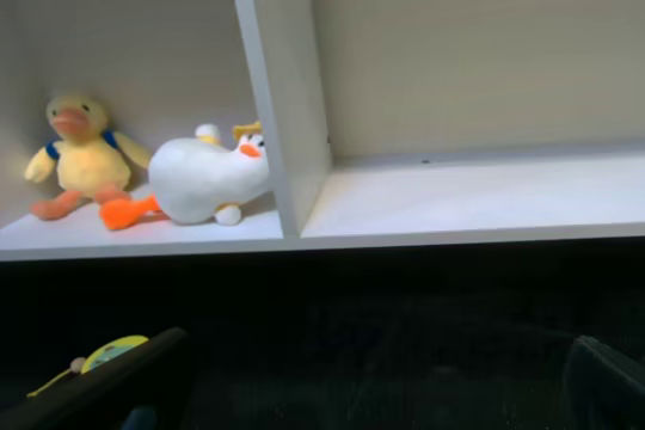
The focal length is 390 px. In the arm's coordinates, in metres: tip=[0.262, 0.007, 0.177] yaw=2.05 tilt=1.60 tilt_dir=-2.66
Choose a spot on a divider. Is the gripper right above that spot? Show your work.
Divider: at (281, 114)
Going straight down, the gripper lands: below the picture
Gap right in the picture: about -0.079 m
Gap up in the picture: about 0.225 m
Picture right, in the arm's axes = (cos(yaw), sin(yaw)) = (cos(2.05), sin(2.05)) = (-0.461, 0.887)
Picture up, in the arm's axes = (-sin(yaw), cos(yaw)) = (-0.887, -0.461)
Move = gap right * picture right + gap up * picture up = -0.079 * (-0.461, 0.887) + 0.225 * (-0.887, -0.461) = (-0.163, -0.174) m
Goal = tip + move = (0.262, 0.007) + (-0.163, -0.174) = (0.099, -0.167) m
Distance to move = sqrt((-0.163)^2 + (-0.174)^2) = 0.238 m
Lined up (within 0.02 m)? 0.238 >= 0.02, so no
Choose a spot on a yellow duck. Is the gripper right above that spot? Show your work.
Yellow duck: at (75, 157)
Going straight down, the gripper lands: below the picture
Gap right in the picture: about -0.326 m
Gap up in the picture: about 0.307 m
Picture right, in the arm's axes = (cos(yaw), sin(yaw)) = (cos(2.05), sin(2.05)) = (-0.461, 0.887)
Picture up, in the arm's axes = (-sin(yaw), cos(yaw)) = (-0.887, -0.461)
Move = gap right * picture right + gap up * picture up = -0.326 * (-0.461, 0.887) + 0.307 * (-0.887, -0.461) = (-0.122, -0.431) m
Goal = tip + move = (0.262, 0.007) + (-0.122, -0.431) = (0.140, -0.424) m
Distance to move = sqrt((-0.122)^2 + (-0.431)^2) = 0.448 m
Lined up (within 0.02 m)? 0.448 >= 0.02, so no
